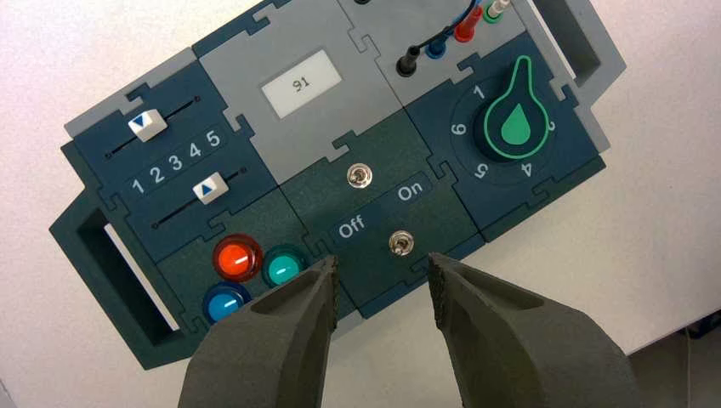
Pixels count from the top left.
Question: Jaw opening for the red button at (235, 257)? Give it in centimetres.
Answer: Maybe 3.3 cm.

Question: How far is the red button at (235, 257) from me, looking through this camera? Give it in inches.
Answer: The camera is 9.6 in from the red button at (235, 257).

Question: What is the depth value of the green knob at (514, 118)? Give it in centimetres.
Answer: Roughly 23.2 cm.

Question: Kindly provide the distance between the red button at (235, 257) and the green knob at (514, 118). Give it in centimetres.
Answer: They're about 20.1 cm apart.

